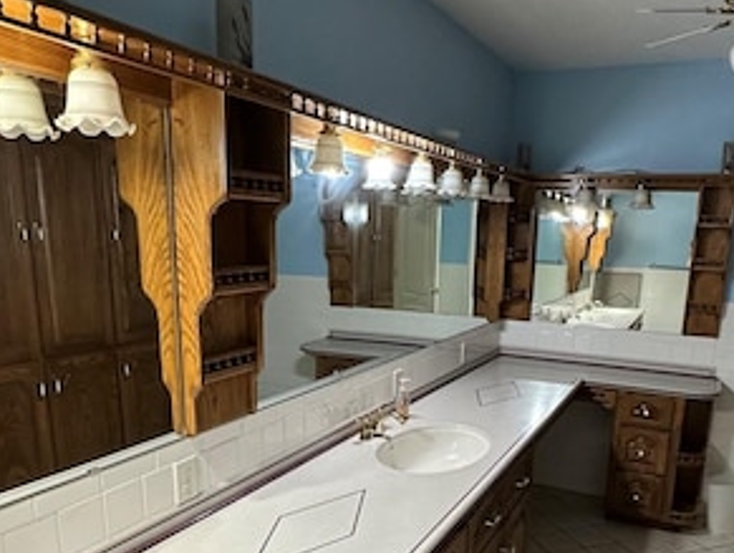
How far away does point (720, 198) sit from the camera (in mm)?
3203

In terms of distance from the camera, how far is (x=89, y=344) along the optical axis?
55.5 inches

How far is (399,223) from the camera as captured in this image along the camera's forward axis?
279 cm

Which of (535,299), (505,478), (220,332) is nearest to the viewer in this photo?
(220,332)

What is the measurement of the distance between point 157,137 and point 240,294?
386mm

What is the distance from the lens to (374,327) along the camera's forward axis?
2567mm

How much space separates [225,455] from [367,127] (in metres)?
1.02

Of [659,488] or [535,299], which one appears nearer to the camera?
[659,488]

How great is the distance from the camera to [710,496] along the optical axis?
3089 mm

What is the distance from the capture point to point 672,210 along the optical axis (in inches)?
131

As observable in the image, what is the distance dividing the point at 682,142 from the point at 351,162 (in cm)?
199

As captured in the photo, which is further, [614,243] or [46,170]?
[614,243]

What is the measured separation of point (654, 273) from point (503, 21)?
1502mm

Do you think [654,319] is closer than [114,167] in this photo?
No

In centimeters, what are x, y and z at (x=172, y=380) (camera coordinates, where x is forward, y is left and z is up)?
(151, 45, -26)

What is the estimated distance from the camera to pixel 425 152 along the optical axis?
93.4 inches

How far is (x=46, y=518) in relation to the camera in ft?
3.98

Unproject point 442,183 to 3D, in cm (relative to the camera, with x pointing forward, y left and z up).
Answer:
(263, -32, 35)

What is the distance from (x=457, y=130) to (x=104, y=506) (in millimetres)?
2352

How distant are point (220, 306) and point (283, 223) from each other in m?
0.51

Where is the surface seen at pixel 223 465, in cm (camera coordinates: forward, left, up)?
(165, 37, -51)

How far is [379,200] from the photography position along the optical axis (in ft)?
8.52

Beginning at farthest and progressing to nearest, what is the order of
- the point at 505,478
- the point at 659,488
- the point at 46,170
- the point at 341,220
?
the point at 659,488 > the point at 341,220 > the point at 505,478 > the point at 46,170
